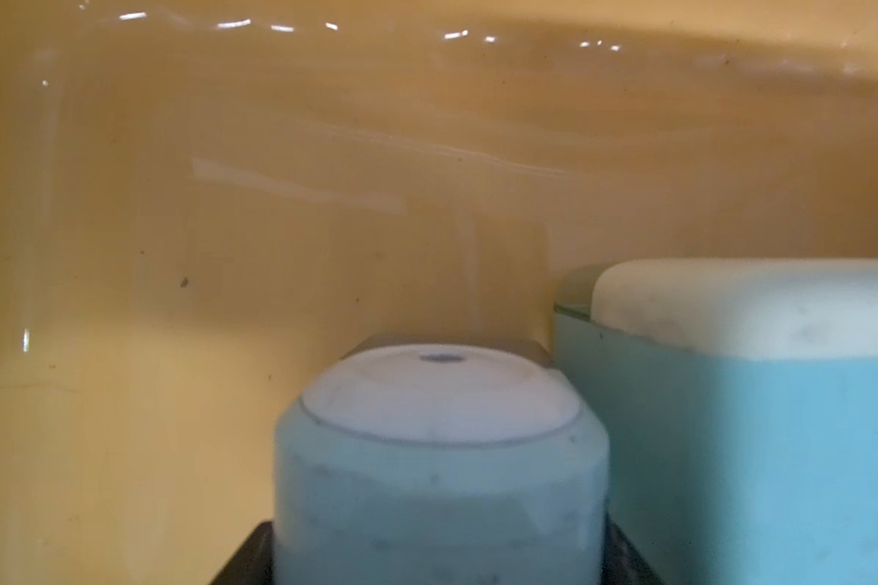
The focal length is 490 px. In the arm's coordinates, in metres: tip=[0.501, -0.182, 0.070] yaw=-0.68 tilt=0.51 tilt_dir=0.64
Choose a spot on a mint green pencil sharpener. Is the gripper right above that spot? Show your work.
Mint green pencil sharpener: pixel (436, 505)
Spot straight below the gripper: (428, 544)
Gap right in the image ≈ -0.004 m
Gap up in the image ≈ 0.021 m
Image right, in the arm's axes = (cos(yaw), sin(yaw)) = (cos(-0.68), sin(-0.68)) = (0.778, -0.629)
Image up, in the arm's axes = (-sin(yaw), cos(yaw)) = (0.629, 0.778)
Move = gap right · image right + gap up · image up = -0.004 · (0.778, -0.629) + 0.021 · (0.629, 0.778) = (0.010, 0.019) m
Target = tip + move = (0.501, -0.182) + (0.010, 0.019) = (0.511, -0.163) m
Distance to move = √(0.010² + 0.019²) = 0.021 m
Lined up (within 0.02 m)? 0.021 ≥ 0.02, so no
